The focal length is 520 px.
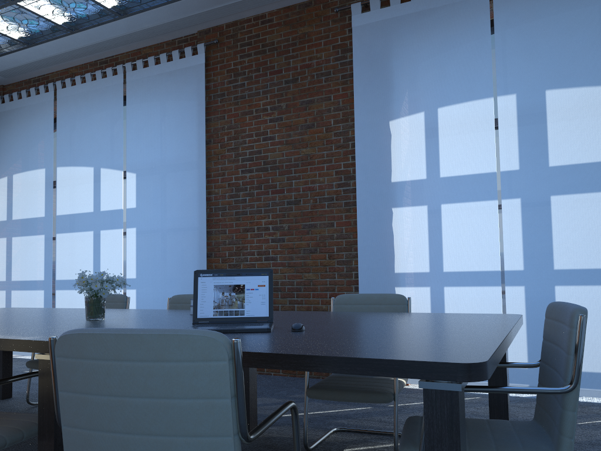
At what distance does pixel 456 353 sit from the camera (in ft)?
5.07

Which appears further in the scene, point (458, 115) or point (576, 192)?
point (458, 115)

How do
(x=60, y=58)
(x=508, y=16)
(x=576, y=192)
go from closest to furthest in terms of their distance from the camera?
(x=576, y=192)
(x=508, y=16)
(x=60, y=58)

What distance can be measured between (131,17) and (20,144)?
111 inches

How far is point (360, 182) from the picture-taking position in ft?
16.9

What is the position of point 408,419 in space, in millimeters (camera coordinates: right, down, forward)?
(486, 781, 2346)

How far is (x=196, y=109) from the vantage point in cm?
607

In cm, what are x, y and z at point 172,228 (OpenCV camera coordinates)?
(-151, -21, 615)

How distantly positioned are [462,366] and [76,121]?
6823 millimetres

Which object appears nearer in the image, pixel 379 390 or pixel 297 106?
pixel 379 390

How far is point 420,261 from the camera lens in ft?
15.9

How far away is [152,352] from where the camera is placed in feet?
4.25

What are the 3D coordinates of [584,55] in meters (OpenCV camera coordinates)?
(2.36, -1.59, 4.33)

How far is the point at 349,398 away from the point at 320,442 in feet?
1.72

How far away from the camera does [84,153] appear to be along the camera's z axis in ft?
22.5

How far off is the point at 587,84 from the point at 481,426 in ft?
11.1

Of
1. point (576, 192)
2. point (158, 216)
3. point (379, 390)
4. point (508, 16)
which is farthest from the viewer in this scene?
point (158, 216)

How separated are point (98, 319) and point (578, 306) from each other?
2.53 m

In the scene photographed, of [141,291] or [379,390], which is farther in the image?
[141,291]

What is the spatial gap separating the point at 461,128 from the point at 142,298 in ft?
13.5

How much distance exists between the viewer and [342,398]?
9.62 feet

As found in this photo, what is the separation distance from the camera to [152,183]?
248 inches

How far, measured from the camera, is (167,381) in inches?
51.0
